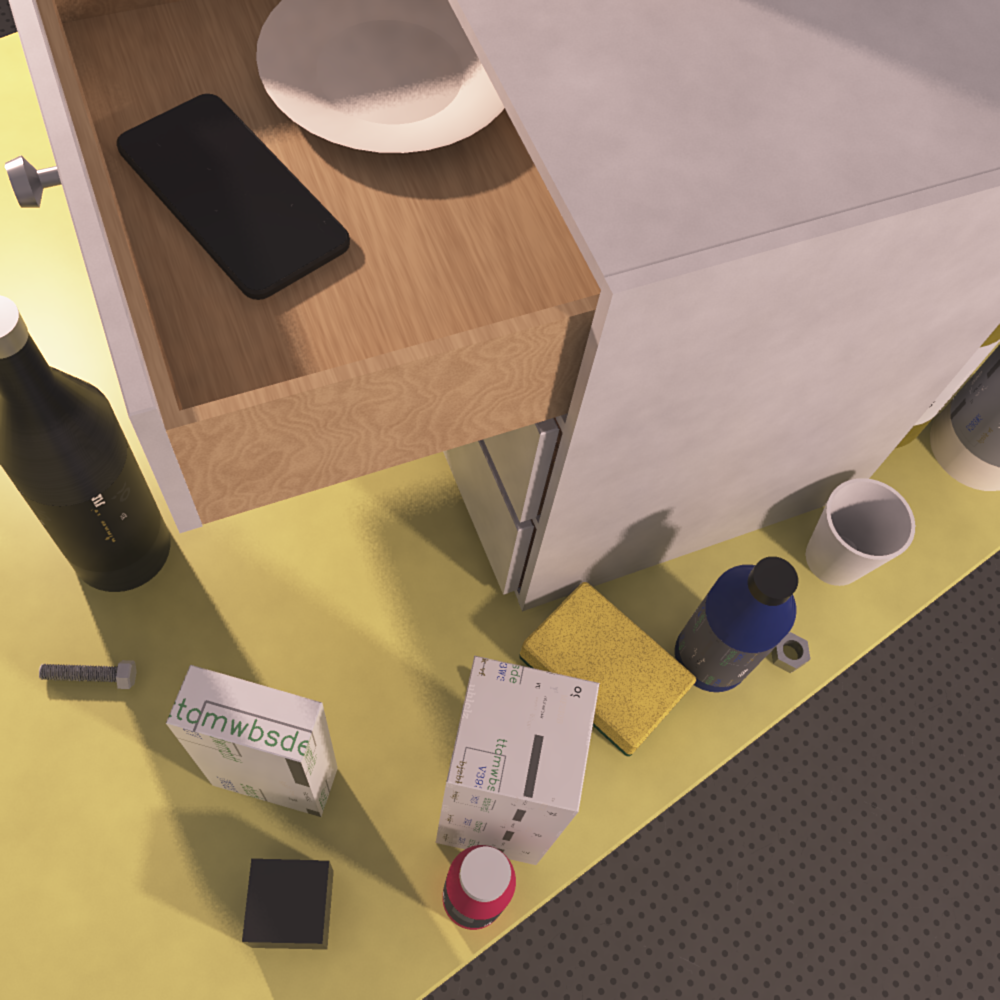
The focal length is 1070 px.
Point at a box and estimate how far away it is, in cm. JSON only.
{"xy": [517, 759], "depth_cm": 58.6}
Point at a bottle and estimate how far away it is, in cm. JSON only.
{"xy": [478, 887], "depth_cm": 63.2}
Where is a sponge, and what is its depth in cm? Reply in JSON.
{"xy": [612, 662], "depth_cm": 79.7}
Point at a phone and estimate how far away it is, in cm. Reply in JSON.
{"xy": [233, 195], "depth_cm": 64.4}
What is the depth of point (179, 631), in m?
0.813
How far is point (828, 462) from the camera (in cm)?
81.0
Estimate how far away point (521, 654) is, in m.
0.815
